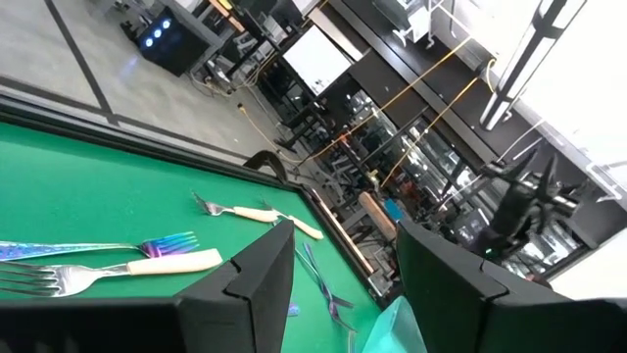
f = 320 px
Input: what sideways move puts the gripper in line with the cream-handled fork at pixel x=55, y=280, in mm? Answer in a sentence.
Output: Lining my fingers up with the cream-handled fork at pixel x=55, y=280 takes a sideways move of 191 millimetres to the left.
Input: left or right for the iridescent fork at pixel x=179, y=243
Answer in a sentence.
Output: The iridescent fork at pixel x=179, y=243 is positioned to the gripper's left.
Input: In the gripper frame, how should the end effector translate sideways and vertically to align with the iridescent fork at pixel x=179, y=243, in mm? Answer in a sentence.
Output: To center the iridescent fork at pixel x=179, y=243 on the tool axis, the gripper moves 152 millimetres to the left and 118 millimetres down.
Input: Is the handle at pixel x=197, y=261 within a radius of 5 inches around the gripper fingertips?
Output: No
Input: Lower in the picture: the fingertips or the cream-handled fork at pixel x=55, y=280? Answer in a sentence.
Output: The cream-handled fork at pixel x=55, y=280 is lower in the picture.
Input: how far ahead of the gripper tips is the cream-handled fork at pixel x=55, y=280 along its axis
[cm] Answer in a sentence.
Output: The approach depth from the fingertips to the cream-handled fork at pixel x=55, y=280 is about 8.2 centimetres.
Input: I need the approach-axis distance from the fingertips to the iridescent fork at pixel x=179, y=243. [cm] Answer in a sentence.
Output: Along the gripper's pointing direction, the iridescent fork at pixel x=179, y=243 lies ahead of the fingertips by 18.7 centimetres.
